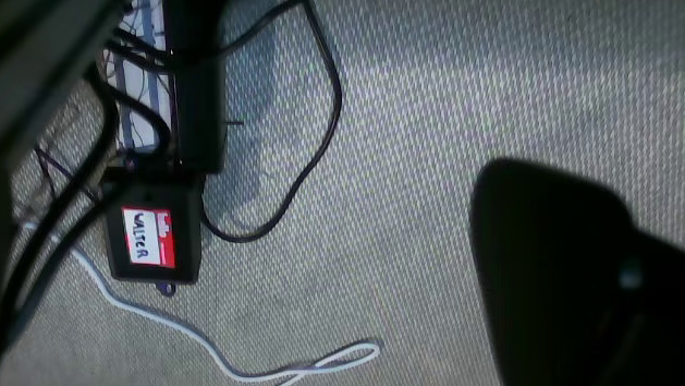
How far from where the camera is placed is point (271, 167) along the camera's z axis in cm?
56.6

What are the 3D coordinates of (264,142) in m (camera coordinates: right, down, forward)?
(-0.074, -0.046, 0.551)

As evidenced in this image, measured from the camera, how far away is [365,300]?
2.174 feet

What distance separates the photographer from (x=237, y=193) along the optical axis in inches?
22.65

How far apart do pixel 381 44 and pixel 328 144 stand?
99mm

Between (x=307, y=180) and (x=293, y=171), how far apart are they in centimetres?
1.7

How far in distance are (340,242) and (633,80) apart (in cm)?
28.9

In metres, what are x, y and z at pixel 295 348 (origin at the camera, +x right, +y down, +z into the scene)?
(-0.056, 0.182, 0.692)

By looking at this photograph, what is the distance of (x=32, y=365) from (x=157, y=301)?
19.7 cm

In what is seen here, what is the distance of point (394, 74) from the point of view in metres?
0.536

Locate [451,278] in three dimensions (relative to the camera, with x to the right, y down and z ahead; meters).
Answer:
(0.112, 0.092, 0.659)

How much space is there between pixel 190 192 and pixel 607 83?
36.9 cm

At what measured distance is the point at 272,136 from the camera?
0.550m

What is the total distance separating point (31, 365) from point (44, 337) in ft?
0.184

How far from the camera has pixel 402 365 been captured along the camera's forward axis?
721mm

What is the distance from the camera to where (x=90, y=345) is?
0.656m

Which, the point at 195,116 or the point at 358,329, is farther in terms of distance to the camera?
the point at 358,329

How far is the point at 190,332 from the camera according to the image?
658 mm

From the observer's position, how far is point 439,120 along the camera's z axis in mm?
563
